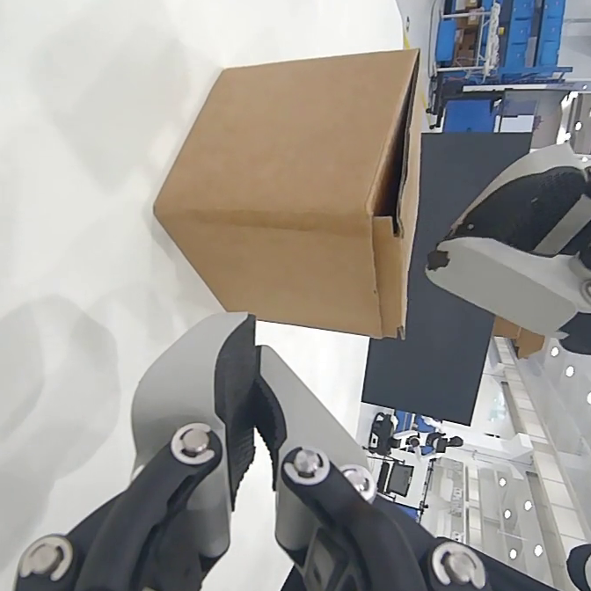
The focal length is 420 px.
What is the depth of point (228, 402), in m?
0.100
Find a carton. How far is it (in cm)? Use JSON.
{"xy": [298, 211], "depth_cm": 13.7}
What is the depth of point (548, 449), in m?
6.229
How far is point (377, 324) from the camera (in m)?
0.178
